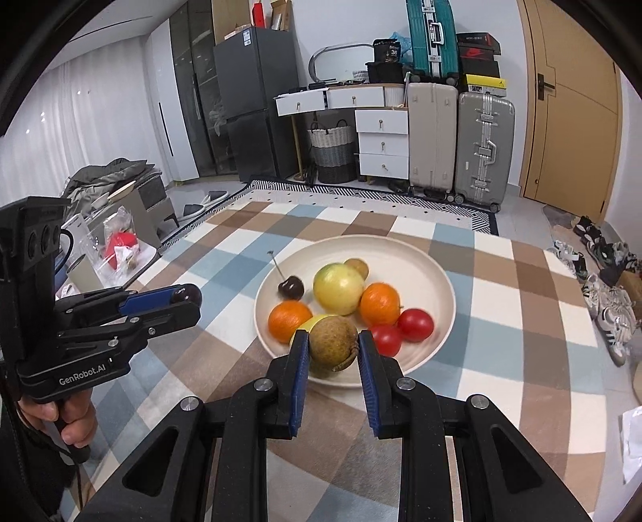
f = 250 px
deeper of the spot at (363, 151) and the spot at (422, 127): spot at (363, 151)
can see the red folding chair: nope
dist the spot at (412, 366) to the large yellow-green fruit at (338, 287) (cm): 10.2
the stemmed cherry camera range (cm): 27.7
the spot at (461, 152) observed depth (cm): 131.3
